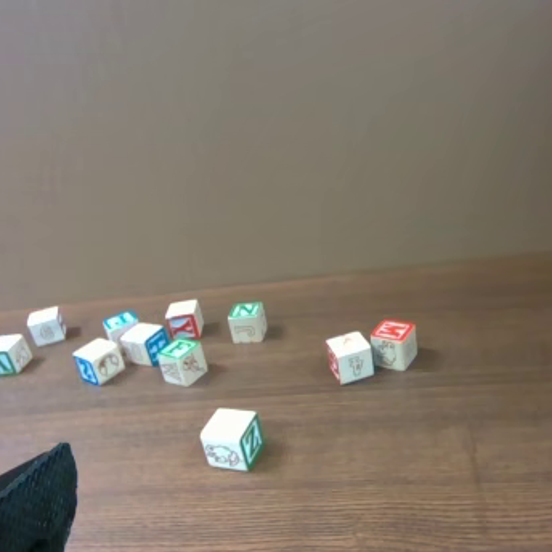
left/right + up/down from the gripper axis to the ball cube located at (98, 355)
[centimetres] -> Left: 21.2 cm and down: 18.4 cm
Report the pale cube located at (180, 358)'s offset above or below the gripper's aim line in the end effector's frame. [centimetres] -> Down: 17.3 cm
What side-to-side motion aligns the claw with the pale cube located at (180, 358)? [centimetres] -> Left: 12.9 cm
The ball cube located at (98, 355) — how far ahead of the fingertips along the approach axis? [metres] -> 0.334 m
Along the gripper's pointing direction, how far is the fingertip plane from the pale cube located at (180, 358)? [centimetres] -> 31.2 cm
